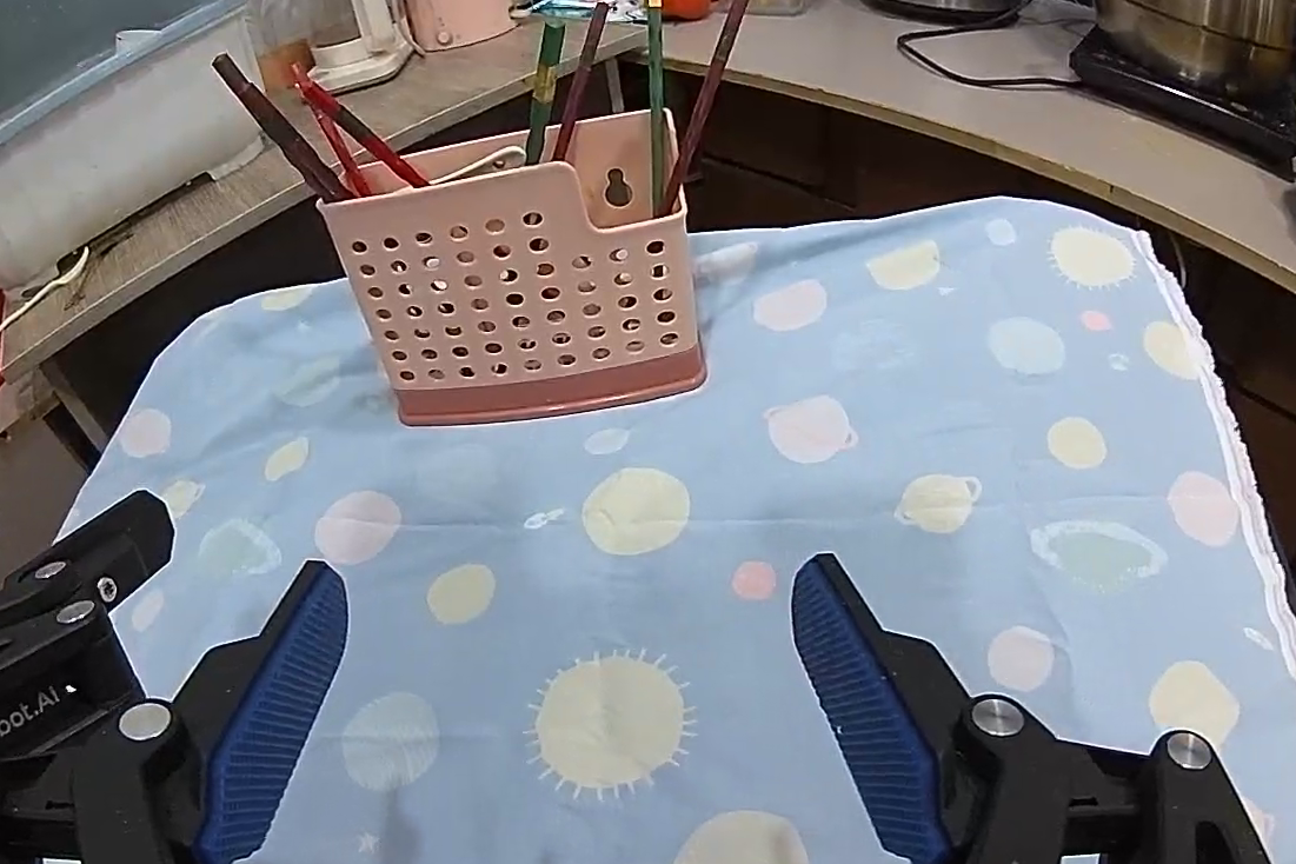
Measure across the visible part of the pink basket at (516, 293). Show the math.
Physical span: about 18.0 cm
Edges: (362, 310), (688, 245)
Span in the image = sqrt((688 - 362)^2 + (310 - 245)^2) = 332 px
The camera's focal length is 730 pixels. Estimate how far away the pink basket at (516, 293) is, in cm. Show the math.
Depth = focal length * physical span / span in the image = 730 * 18.0 / 332 = 39.6 cm
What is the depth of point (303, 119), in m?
0.808
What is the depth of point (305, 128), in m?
0.777
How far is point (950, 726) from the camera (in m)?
0.068
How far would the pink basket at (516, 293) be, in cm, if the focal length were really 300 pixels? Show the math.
Depth = focal length * physical span / span in the image = 300 * 18.0 / 332 = 16.3 cm
